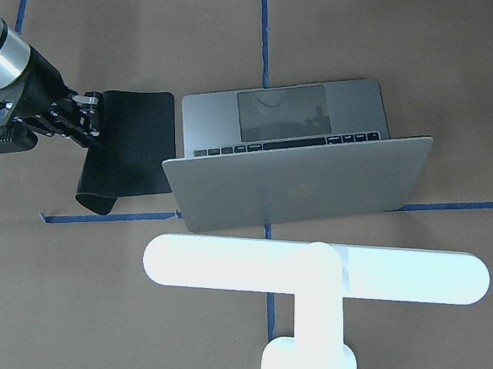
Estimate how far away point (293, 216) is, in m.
0.828
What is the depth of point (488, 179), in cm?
87.7
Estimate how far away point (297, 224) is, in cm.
82.9
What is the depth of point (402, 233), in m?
0.834
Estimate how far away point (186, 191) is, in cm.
69.2
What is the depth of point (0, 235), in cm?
80.7
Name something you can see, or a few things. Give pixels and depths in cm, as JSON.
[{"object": "grey laptop", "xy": [317, 153], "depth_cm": 65.5}]
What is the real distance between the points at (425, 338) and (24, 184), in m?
0.600
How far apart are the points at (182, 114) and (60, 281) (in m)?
0.289
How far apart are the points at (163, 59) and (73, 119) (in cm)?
21.9
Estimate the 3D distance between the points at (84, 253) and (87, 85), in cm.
26.5
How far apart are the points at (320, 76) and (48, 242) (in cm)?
46.8
